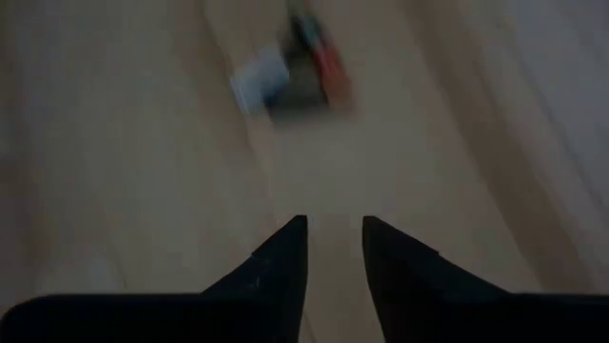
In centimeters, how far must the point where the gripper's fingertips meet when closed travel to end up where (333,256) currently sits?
5.7

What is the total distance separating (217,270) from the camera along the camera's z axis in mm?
163

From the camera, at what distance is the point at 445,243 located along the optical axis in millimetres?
158

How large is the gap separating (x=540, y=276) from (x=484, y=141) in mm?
73

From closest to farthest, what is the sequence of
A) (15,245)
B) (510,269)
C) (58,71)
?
(510,269) → (15,245) → (58,71)

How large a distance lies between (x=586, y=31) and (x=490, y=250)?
0.139 meters

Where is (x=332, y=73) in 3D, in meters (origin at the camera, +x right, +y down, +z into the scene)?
(0.015, -0.056, 0.175)

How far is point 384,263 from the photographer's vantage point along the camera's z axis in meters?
0.081

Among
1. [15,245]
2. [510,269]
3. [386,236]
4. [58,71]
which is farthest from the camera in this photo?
[58,71]

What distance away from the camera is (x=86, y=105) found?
18.9 cm

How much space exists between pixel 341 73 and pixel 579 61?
13.4cm

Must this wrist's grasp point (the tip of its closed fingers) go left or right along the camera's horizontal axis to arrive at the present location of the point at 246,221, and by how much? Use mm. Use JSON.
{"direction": "left", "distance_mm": 43}

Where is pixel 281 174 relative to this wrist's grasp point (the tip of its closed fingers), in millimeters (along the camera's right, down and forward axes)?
(-25, -18, 62)

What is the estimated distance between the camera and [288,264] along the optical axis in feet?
0.222

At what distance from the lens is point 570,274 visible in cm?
15.1

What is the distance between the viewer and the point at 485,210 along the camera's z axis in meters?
0.160

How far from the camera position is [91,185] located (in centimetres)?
17.8

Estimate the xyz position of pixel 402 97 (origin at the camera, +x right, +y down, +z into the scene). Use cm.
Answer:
(5.4, -4.3, 17.5)

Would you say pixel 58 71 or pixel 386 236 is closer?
pixel 386 236

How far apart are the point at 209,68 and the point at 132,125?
0.058m

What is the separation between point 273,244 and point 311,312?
9.5 cm

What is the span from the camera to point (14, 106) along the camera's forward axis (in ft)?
0.629

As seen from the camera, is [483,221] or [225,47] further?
[225,47]

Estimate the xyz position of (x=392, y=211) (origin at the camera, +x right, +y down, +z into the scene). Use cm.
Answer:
(4.5, 2.0, 16.3)

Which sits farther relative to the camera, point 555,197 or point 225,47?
point 225,47

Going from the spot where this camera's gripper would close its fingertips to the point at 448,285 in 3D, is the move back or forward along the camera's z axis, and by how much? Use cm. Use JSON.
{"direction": "back", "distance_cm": 5.0}

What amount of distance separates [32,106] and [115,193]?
8.3 centimetres
